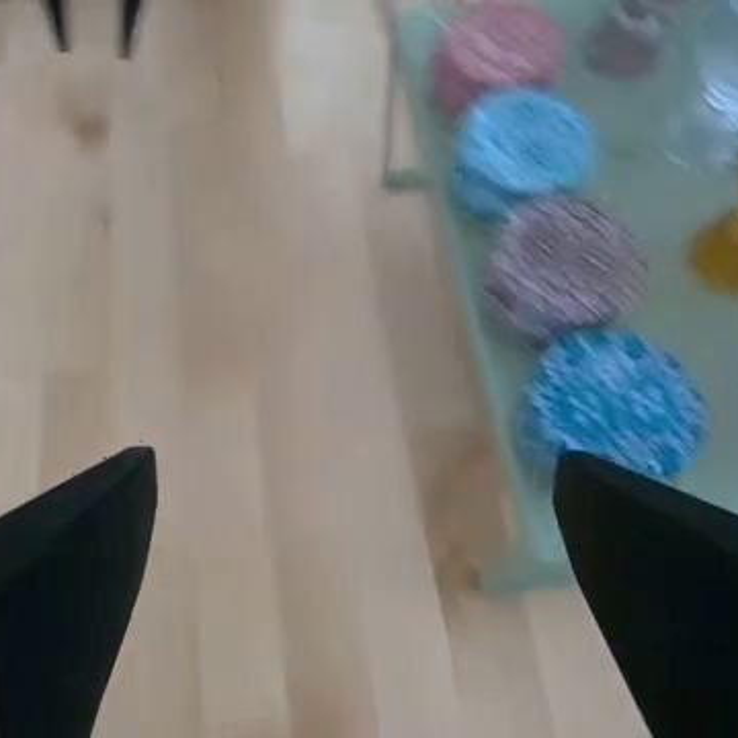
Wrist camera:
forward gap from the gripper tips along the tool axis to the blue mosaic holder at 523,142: 21 centimetres
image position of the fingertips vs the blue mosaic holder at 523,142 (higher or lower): lower
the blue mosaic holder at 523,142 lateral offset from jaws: right: 9 centimetres
